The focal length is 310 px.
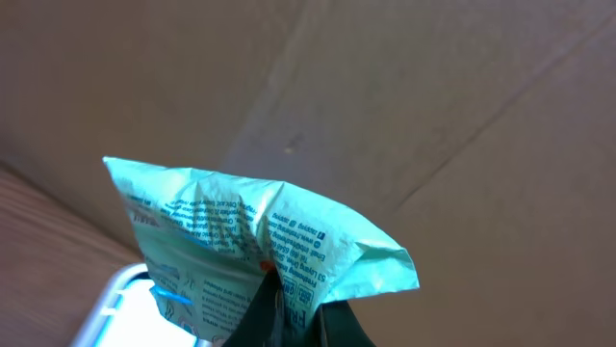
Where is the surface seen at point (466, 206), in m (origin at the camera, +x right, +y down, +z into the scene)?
(0.123, 0.026, 0.238)

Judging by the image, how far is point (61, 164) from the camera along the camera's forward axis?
32.8 cm

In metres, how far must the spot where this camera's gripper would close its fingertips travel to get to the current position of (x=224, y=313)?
0.028

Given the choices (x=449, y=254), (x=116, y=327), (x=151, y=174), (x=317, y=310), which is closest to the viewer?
(x=317, y=310)

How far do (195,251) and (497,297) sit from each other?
271mm

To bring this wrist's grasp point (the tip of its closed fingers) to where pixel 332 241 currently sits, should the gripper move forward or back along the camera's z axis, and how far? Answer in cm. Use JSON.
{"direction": "back", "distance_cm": 1.8}

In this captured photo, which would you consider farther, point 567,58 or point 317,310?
point 567,58

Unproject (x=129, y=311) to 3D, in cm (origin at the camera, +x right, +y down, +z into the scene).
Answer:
(-13.2, 10.5, 23.3)

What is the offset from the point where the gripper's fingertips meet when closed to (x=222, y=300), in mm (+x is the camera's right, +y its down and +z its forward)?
(-26, 5, 3)

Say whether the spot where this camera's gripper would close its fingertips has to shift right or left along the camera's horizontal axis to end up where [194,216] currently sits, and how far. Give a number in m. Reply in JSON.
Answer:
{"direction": "left", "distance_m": 0.032}

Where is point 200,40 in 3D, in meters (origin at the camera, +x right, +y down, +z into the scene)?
(-0.080, -0.101, 0.237)

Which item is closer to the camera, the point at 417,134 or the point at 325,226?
the point at 325,226

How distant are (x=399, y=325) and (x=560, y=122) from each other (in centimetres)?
22.0

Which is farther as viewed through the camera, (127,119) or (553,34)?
(127,119)

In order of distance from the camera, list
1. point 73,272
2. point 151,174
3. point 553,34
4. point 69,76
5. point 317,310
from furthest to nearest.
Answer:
point 73,272
point 69,76
point 553,34
point 151,174
point 317,310

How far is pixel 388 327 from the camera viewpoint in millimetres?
306

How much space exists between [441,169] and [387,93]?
0.070m

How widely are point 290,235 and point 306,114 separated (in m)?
0.170

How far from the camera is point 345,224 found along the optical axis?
0.080 meters

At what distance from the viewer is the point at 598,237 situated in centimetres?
22.2

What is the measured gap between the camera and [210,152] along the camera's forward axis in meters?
0.276

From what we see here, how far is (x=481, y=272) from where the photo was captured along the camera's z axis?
25.7 centimetres

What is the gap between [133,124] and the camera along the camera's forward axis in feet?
0.932

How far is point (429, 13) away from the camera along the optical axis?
0.194m

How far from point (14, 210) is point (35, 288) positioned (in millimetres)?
91

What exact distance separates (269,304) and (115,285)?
0.732ft

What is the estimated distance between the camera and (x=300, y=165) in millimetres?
258
